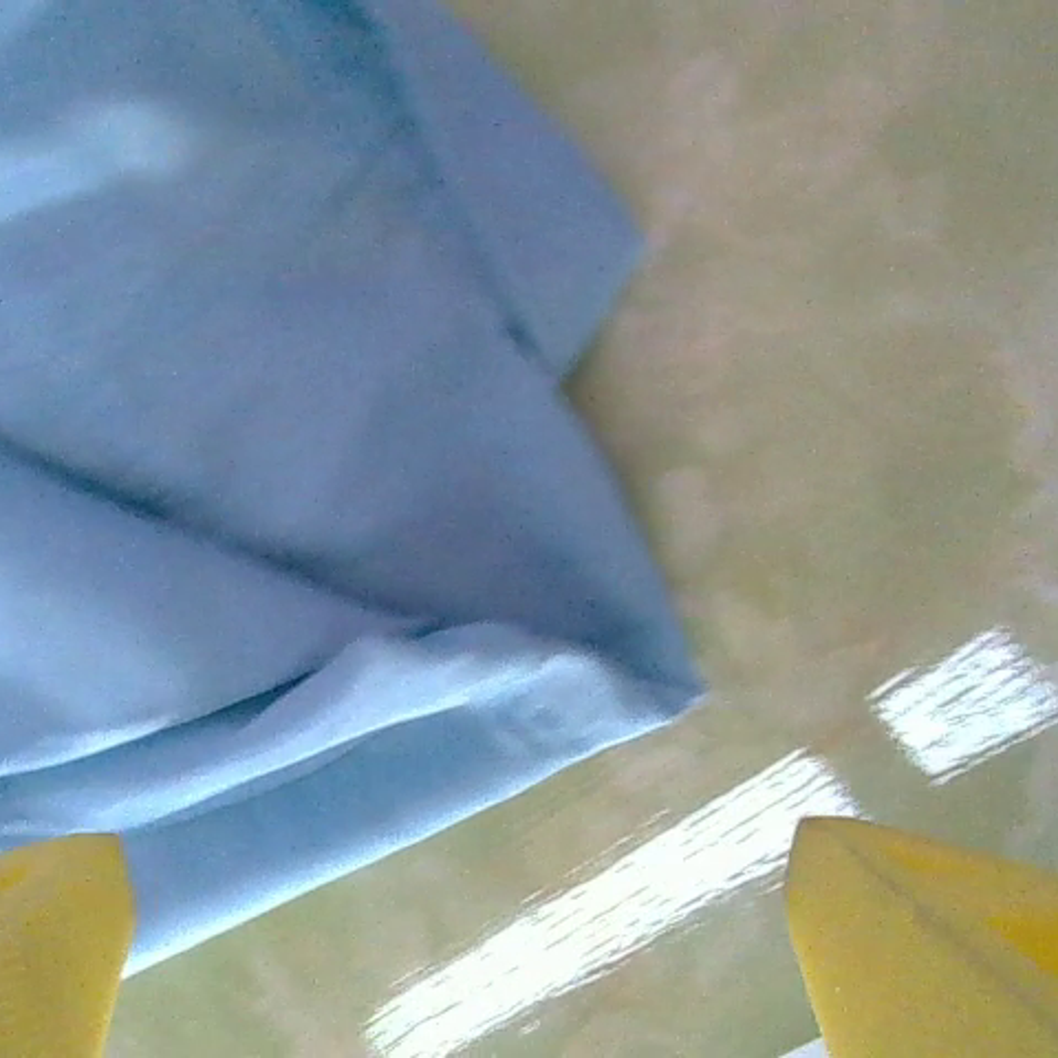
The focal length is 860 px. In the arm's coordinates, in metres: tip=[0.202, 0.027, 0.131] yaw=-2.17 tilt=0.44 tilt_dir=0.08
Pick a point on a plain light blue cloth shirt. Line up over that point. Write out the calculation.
Plain light blue cloth shirt: at (179, 516)
Where the gripper would land: (579, 664)
Offset right in the image ≈ -0.102 m
Offset up in the image ≈ 0.031 m
Image right, in the arm's axes = (cos(yaw), sin(yaw)) = (cos(-2.17), sin(-2.17)) = (-0.564, -0.826)
Image up, in the arm's axes = (-sin(yaw), cos(yaw)) = (0.826, -0.564)
Move = offset right · image right + offset up · image up = -0.102 · (-0.564, -0.826) + 0.031 · (0.826, -0.564) = (0.083, 0.067) m
Target = tip + move = (0.202, 0.027) + (0.083, 0.067) = (0.285, 0.094) m
Distance to move = √(0.083² + 0.067²) = 0.107 m
Lined up already (within 0.02 m)? 0.107 ≥ 0.02, so no
